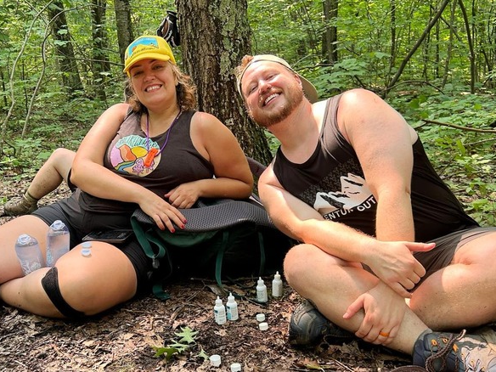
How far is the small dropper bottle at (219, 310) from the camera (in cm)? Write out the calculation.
Edge pixels: (218, 296), (221, 325)
Physical span ≈ 15.7 cm
Span in the image = √((221 − 218)² + (325 − 296)²) = 29 px
Focal length ≈ 430 px
Depth = focal length × physical span ÷ span in the image = 430 × 15.7 ÷ 29 = 232.8 cm
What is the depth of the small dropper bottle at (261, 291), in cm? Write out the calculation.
Edge pixels: (260, 277), (261, 303)
Physical span ≈ 15.1 cm
Span in the image = √((261 − 260)² + (303 − 277)²) = 26 px
Depth = focal length × physical span ÷ span in the image = 430 × 15.1 ÷ 26 = 249.7 cm
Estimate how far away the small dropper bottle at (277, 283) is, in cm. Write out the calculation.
Edge pixels: (277, 271), (277, 297)
Physical span ≈ 15.3 cm
Span in the image = 297 − 271 = 26 px
Depth = focal length × physical span ÷ span in the image = 430 × 15.3 ÷ 26 = 253.0 cm
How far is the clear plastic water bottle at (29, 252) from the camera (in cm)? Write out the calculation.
Edge pixels: (21, 234), (34, 271)
Physical span ≈ 24.3 cm
Span in the image = √((34 − 21)² + (271 − 234)²) = 39 px
Depth = focal length × physical span ÷ span in the image = 430 × 24.3 ÷ 39 = 267.9 cm
